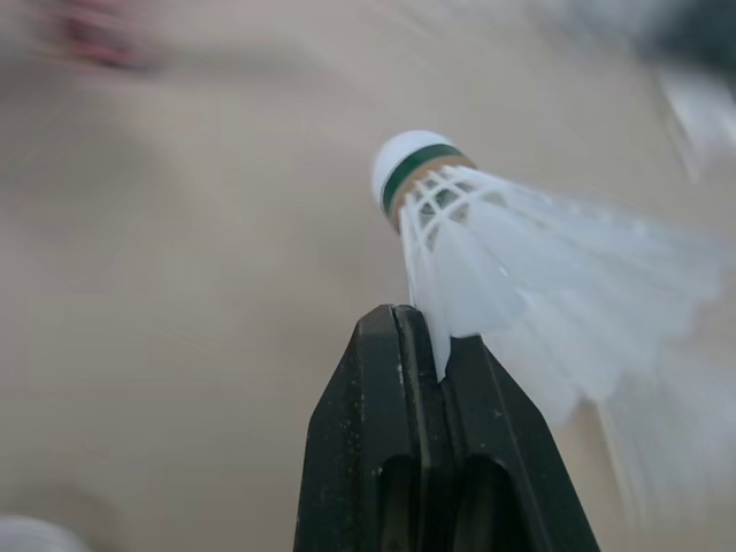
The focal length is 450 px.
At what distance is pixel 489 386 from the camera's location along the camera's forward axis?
0.065 meters

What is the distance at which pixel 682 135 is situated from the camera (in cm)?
33.1

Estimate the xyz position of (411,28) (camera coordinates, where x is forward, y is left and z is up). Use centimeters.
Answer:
(40.4, -3.7, 22.7)

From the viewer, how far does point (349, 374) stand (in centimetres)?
6.8

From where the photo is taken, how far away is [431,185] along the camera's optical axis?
0.110 m

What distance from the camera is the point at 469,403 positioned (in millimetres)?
62

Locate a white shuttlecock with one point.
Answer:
(506, 252)

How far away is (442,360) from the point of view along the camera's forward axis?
6.8 centimetres

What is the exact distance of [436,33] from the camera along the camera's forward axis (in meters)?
0.400

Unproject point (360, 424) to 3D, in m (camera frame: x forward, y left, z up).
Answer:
(0.059, 0.001, -0.019)

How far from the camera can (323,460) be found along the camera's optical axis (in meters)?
0.059

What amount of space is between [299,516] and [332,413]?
0.56 inches
